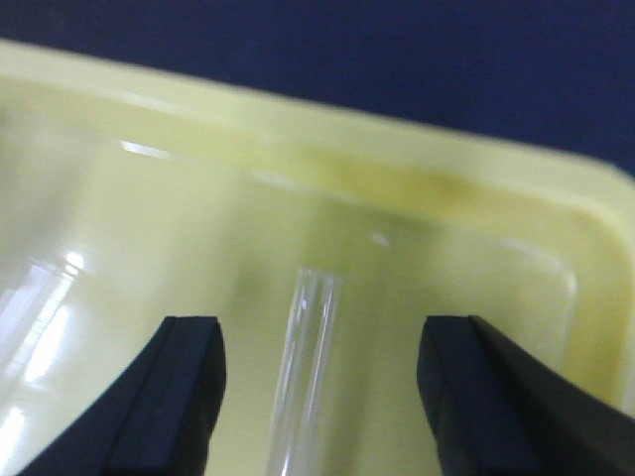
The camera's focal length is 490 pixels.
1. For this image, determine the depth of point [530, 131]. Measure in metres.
0.194
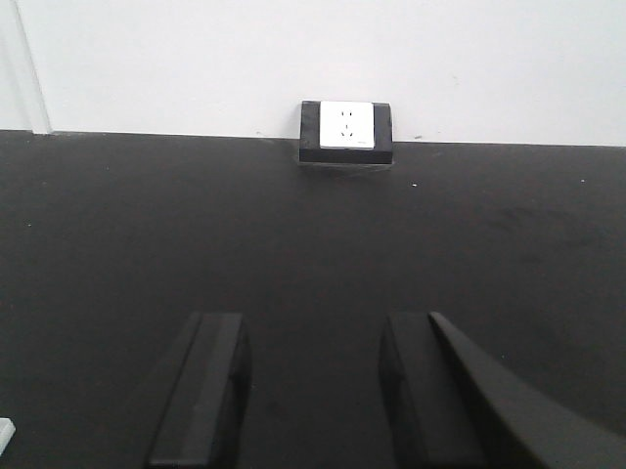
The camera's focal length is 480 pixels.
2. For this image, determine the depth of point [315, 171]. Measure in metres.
0.730
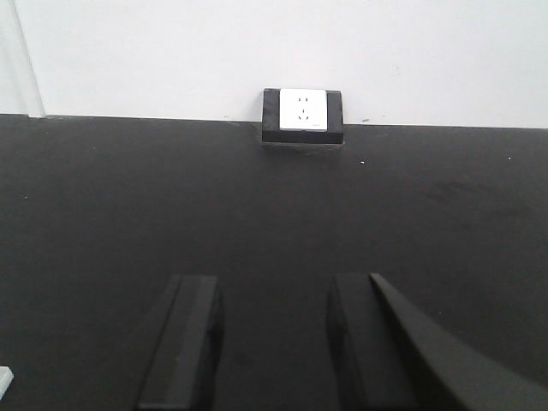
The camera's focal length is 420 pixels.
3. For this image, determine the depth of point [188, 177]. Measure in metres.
0.647
